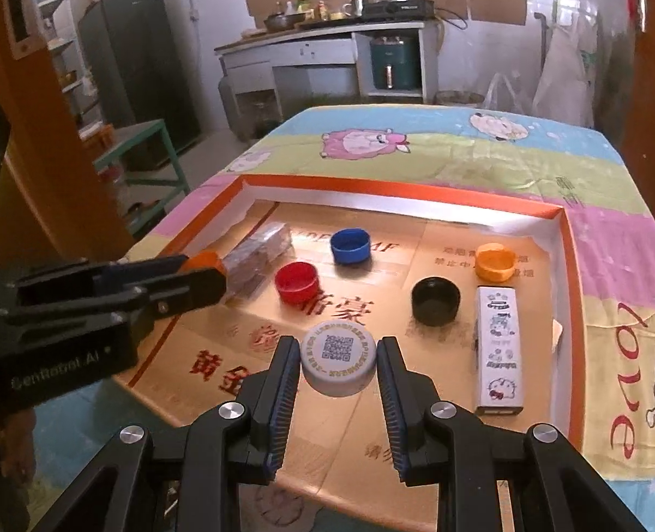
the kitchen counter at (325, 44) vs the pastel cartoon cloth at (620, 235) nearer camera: The pastel cartoon cloth
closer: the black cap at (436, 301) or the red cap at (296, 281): The black cap
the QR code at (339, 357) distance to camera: 0.121 m
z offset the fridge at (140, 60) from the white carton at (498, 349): 1.727 m
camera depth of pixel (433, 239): 0.251 m
